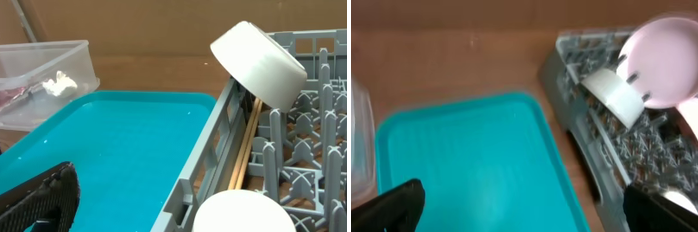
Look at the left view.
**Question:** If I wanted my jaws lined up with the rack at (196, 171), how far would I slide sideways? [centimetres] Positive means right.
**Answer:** -1.2

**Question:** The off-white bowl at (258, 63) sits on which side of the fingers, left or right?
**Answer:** right

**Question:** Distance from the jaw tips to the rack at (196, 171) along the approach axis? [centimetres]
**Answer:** 10.1

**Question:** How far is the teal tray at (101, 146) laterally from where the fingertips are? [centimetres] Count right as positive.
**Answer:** -17.0

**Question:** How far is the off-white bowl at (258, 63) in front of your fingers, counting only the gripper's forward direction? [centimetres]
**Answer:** 18.2

